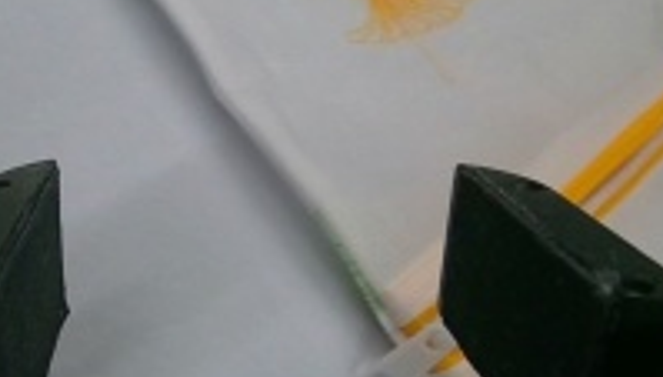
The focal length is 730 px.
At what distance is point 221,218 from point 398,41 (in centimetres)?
7.8

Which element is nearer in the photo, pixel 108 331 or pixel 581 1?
pixel 108 331

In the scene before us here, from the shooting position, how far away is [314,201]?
0.175 meters

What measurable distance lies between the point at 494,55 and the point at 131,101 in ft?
0.359

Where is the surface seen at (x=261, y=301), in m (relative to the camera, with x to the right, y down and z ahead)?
(-0.016, 0.025, 0.160)

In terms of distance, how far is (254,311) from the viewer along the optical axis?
0.158m

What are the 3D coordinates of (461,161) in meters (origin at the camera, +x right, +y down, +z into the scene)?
(0.033, -0.007, 0.200)

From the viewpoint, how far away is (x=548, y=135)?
217mm

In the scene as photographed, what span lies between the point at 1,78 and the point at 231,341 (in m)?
0.079

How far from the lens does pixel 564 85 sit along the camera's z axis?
0.750 ft

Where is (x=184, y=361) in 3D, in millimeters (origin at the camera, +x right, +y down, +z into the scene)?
(-30, 36, 147)

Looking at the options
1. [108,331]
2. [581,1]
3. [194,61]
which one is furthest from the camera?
[581,1]

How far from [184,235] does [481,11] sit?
12.0 centimetres

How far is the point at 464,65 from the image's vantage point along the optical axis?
216 mm

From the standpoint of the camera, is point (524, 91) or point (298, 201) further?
point (524, 91)

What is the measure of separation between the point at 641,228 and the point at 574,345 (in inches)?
5.84

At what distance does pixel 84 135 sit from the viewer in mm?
159

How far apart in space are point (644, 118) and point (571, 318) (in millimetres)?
168

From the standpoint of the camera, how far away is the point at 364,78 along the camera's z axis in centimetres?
19.9

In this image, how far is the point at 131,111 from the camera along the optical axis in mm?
166

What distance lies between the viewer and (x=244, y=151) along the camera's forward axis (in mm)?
174

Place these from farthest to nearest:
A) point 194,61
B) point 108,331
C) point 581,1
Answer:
point 581,1, point 194,61, point 108,331

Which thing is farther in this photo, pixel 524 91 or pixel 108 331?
pixel 524 91
